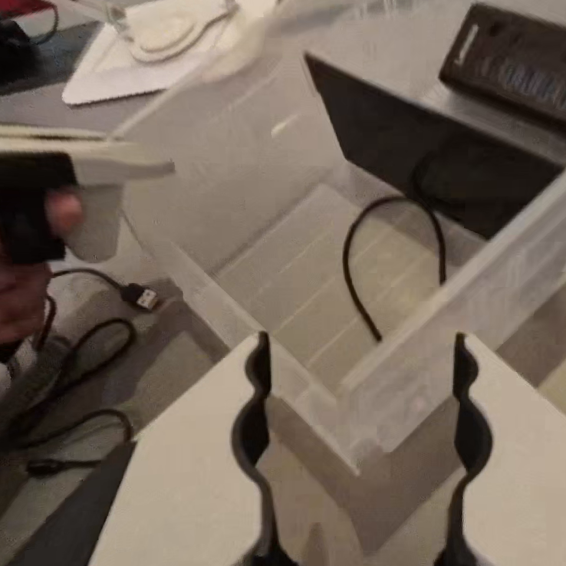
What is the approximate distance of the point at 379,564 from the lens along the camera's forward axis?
19.1cm

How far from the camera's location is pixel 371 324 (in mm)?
268

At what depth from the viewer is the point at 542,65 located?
0.299m

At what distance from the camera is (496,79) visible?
321 millimetres

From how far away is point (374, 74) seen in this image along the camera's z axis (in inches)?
13.87

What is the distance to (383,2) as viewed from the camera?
337mm

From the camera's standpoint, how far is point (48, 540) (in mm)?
73
